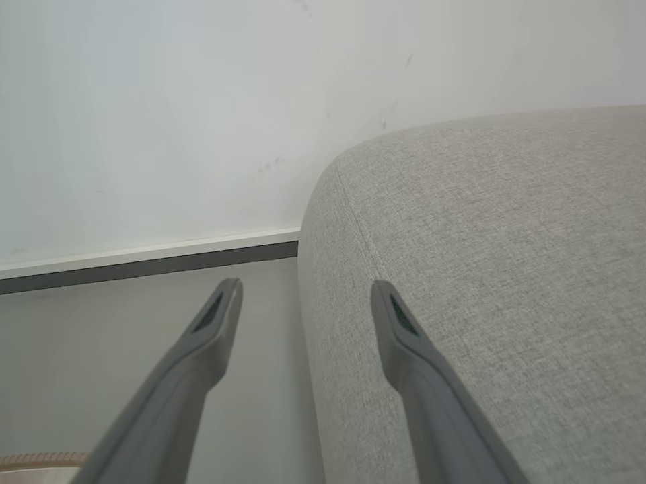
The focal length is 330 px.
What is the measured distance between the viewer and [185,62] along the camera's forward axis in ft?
1.487

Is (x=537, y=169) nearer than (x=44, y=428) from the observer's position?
Yes

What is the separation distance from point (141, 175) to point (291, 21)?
32.6 centimetres

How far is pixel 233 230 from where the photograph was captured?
62.8 cm

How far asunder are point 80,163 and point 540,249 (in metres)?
0.614

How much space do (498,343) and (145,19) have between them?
52.6 centimetres

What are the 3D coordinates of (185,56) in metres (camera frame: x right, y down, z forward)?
(-0.188, -0.253, 0.449)

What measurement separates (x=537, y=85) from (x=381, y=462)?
0.640 metres

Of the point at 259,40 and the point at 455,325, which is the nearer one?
the point at 455,325

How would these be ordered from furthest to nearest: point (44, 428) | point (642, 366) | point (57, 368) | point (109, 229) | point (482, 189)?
point (109, 229) → point (57, 368) → point (44, 428) → point (482, 189) → point (642, 366)

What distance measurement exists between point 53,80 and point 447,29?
55.4 centimetres

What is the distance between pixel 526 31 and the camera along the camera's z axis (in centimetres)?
50.2

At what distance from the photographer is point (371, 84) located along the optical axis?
51.3cm

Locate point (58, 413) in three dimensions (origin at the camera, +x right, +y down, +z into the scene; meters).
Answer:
(-0.386, 0.248, 0.427)

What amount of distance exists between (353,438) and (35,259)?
2.350ft

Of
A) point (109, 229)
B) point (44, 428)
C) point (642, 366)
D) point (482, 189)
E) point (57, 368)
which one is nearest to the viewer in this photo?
point (642, 366)

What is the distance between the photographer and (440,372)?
7.1 cm

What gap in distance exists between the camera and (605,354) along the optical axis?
11.5 cm

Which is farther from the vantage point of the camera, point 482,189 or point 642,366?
point 482,189

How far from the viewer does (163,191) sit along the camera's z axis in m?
0.558

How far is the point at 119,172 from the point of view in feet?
1.719

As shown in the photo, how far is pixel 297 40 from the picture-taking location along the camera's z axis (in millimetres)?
462

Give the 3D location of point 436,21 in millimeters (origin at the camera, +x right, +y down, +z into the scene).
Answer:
(158, -308, 475)
